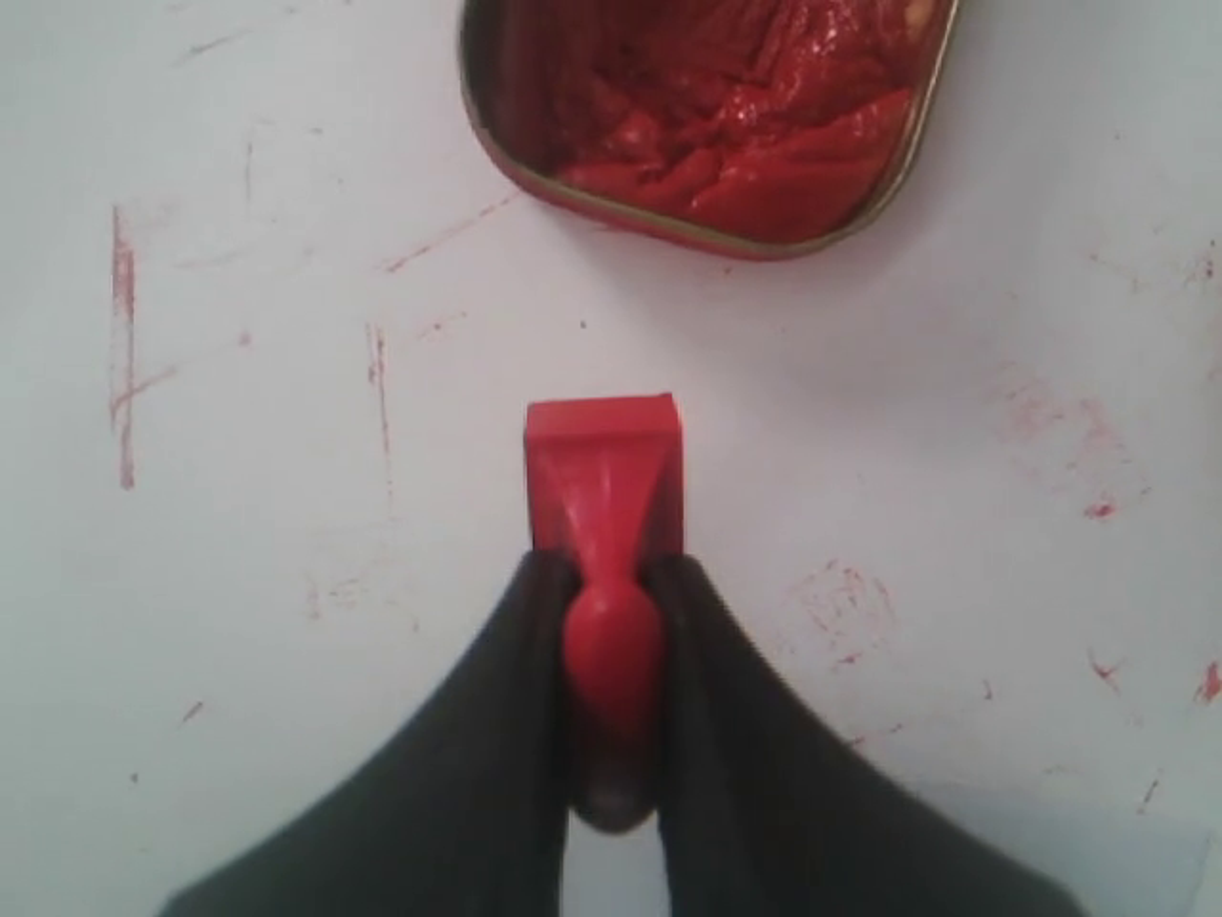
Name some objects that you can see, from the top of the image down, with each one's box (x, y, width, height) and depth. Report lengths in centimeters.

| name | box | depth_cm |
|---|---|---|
| metal tin | [458, 0, 504, 262] | 16.4 |
| red paste | [510, 0, 435, 243] | 17.5 |

